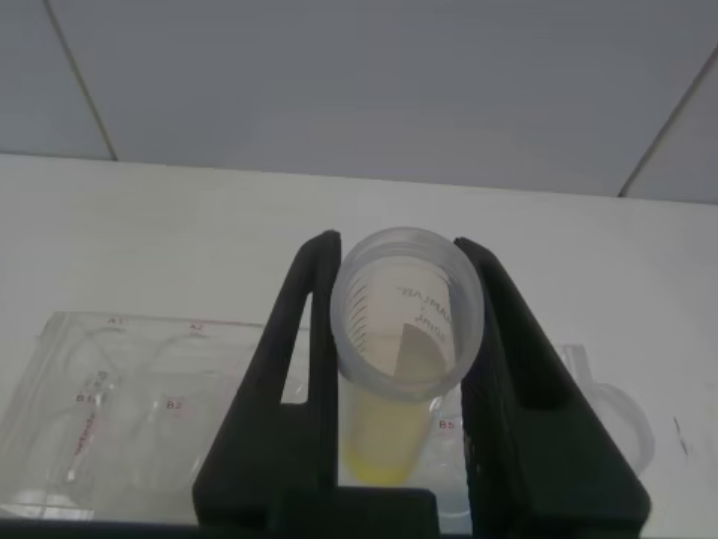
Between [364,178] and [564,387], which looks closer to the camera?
[564,387]

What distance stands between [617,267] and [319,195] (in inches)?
8.66

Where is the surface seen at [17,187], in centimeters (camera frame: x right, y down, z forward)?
(-25.2, -6.0, 35.4)

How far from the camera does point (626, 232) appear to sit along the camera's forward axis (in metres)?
0.363

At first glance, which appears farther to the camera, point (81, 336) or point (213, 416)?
point (81, 336)

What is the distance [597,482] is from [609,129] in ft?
1.084

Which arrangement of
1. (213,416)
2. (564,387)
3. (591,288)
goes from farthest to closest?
(591,288), (213,416), (564,387)

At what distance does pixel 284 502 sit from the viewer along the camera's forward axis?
0.198ft

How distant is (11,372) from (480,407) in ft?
0.937

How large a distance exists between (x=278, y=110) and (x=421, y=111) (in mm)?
98

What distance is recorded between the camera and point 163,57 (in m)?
0.309

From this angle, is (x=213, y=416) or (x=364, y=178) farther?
(x=364, y=178)

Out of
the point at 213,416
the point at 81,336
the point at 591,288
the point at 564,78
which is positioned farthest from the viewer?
the point at 591,288

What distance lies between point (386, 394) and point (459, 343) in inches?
0.68

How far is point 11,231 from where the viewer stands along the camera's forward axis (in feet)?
1.080

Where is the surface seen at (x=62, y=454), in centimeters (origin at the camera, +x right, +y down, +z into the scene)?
(-15.2, 9.4, 24.3)

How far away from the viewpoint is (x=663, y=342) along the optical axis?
0.307m

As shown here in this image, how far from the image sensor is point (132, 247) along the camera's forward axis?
1.068 feet

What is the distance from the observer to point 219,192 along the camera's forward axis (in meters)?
0.361

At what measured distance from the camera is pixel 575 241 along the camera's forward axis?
0.355 metres

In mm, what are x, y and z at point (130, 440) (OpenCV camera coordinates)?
(-117, 88, 246)

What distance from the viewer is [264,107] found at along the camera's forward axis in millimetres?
334

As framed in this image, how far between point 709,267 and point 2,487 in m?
0.455
